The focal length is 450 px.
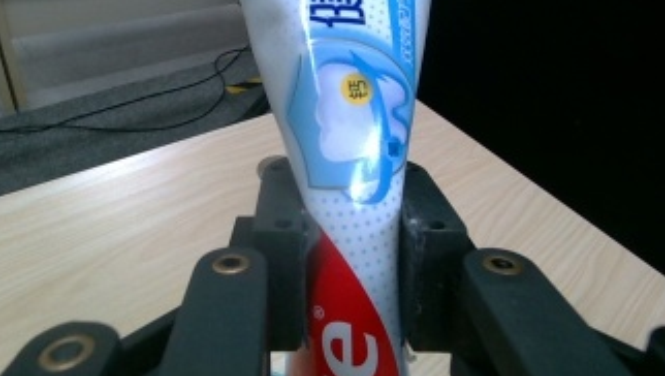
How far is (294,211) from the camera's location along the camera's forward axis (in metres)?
0.08

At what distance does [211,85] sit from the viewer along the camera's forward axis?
1.73 m

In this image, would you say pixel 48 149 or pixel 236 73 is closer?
pixel 48 149

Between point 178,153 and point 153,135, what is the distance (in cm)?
112.7

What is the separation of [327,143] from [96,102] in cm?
165.7

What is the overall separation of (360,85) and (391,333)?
4.6 centimetres

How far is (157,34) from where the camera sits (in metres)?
1.72

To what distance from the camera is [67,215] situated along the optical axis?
34.3 cm

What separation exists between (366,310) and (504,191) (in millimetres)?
457

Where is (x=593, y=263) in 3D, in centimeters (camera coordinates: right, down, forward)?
(25.1, 7.2, 45.4)

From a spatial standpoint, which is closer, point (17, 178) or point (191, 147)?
point (191, 147)

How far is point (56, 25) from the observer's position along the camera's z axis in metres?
1.26

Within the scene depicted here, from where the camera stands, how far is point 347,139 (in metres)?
0.08

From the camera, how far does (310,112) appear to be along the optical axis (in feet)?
0.26

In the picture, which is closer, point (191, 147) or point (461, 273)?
point (461, 273)

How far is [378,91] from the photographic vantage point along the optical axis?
81mm

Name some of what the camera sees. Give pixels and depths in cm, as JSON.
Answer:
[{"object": "tube", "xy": [347, 104], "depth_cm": 8.0}]

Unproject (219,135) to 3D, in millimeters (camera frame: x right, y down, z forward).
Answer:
(-118, -55, 458)
